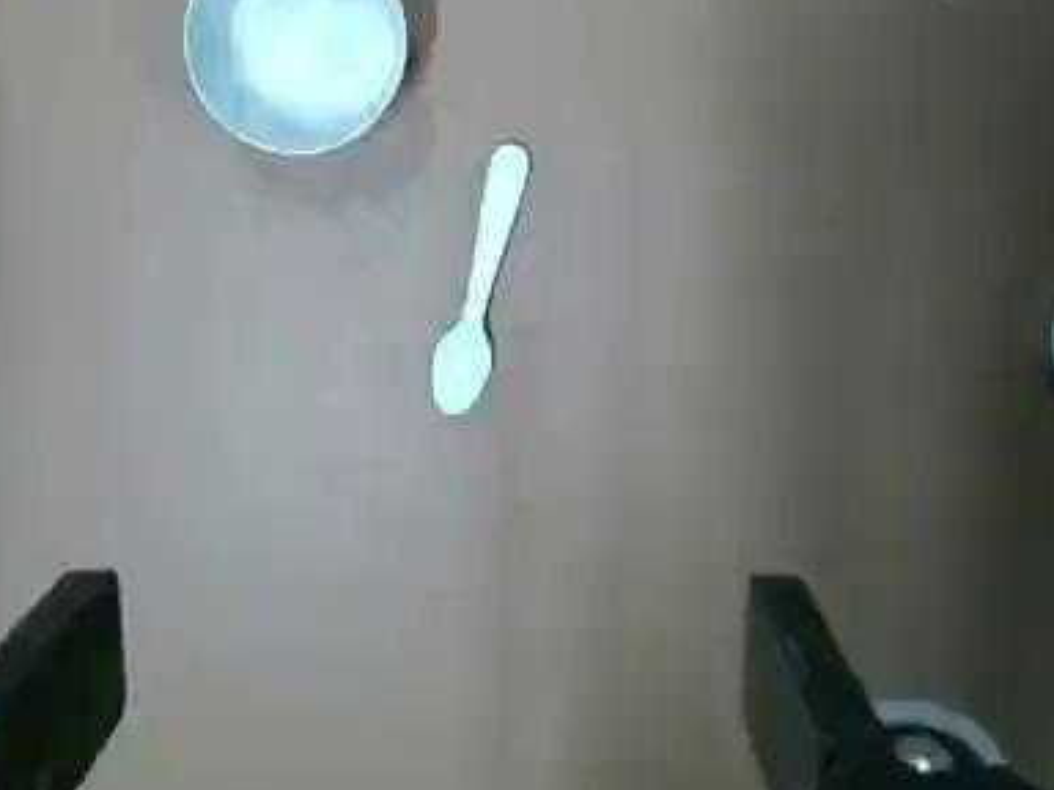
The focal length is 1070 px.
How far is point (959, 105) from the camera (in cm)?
58.9
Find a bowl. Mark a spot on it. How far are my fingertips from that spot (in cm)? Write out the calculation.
Where the fingertips would meet: at (439, 593), depth ≈ 15.6 cm
Bowl: at (300, 34), depth ≈ 60.0 cm
Ahead = object depth - fingertip depth = 60.0 - 15.6 = 44.4 cm
Right of the fingertips ≈ -10.2 cm
Down from the fingertips ≈ -17.1 cm
Distance = √(ahead² + right² + down²) = √(44.4² + (-10.2)² + (-17.1)²) = 48.7 cm
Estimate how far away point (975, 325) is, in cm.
60.6
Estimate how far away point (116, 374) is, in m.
0.64
